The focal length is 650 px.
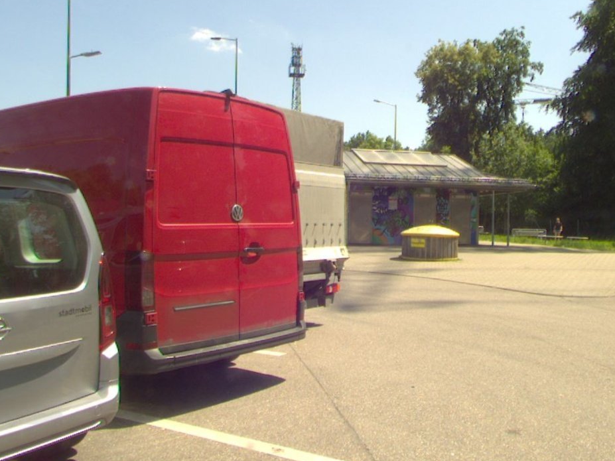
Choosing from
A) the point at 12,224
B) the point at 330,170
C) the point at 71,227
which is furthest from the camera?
the point at 330,170

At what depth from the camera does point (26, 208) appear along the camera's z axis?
3.70 metres

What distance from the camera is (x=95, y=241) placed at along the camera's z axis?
4033mm

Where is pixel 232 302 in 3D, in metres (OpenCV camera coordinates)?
(-0.62, 0.57, 5.48)

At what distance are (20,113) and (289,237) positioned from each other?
2.74m

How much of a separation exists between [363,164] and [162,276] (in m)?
25.6

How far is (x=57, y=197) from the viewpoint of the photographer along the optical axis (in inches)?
152

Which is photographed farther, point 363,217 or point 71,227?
point 363,217

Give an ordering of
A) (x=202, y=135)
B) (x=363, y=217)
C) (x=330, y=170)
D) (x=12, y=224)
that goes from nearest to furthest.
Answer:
(x=12, y=224)
(x=202, y=135)
(x=330, y=170)
(x=363, y=217)

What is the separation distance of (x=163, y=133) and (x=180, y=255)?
912mm

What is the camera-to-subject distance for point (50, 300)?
12.2 feet

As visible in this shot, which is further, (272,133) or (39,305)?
(272,133)

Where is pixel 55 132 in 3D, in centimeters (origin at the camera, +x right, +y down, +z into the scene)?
(-218, -82, 575)

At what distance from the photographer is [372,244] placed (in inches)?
1144

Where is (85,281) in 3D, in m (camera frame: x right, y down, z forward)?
(-1.32, 0.29, 3.97)

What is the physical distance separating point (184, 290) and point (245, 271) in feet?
2.08

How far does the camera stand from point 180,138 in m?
5.20

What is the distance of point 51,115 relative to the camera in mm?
5847

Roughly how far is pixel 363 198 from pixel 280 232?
23.2 meters

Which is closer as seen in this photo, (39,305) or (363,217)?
(39,305)

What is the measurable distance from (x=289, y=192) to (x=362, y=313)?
16.2 feet

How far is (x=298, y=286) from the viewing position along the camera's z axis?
622 centimetres

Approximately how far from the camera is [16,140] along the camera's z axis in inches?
245
